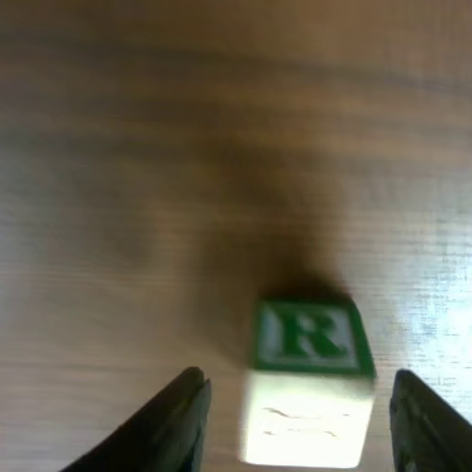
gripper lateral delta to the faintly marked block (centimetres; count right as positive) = +0.3
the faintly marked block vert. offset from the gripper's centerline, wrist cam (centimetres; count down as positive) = +0.5
